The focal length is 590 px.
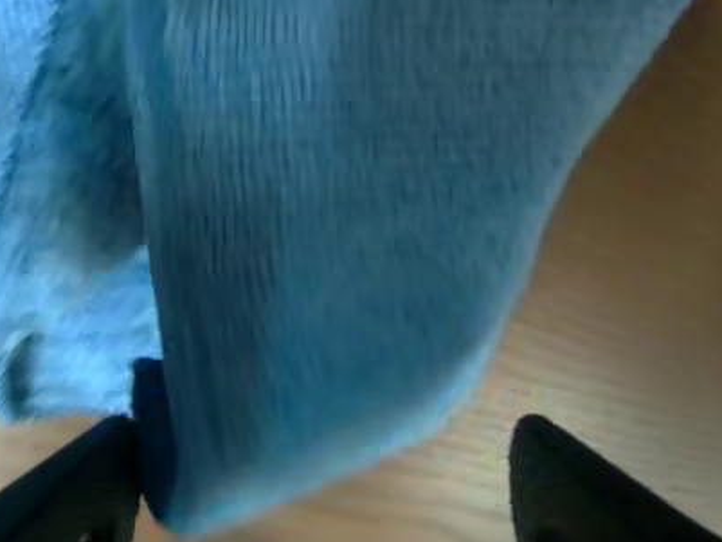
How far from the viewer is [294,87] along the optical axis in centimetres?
10.5

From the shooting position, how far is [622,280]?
17.5cm

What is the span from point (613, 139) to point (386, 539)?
0.460ft

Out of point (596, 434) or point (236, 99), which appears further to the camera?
point (596, 434)

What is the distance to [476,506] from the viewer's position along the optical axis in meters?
0.203

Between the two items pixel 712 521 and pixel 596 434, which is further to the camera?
pixel 712 521

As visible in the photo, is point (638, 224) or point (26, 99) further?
point (638, 224)

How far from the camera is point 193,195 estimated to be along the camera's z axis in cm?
10.1

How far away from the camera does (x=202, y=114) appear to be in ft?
0.327

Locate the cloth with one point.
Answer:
(341, 162)

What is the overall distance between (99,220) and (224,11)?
1.79 inches

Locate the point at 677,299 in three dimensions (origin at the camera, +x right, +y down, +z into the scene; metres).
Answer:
(0.097, 0.009, 0.188)

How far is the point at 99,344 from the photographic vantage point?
0.407 ft

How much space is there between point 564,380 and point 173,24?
151 mm

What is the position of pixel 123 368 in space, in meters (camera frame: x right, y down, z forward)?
(-0.054, 0.022, 0.129)

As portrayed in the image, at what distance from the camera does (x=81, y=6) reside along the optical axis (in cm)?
9.3

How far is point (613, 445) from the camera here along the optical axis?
0.213 metres
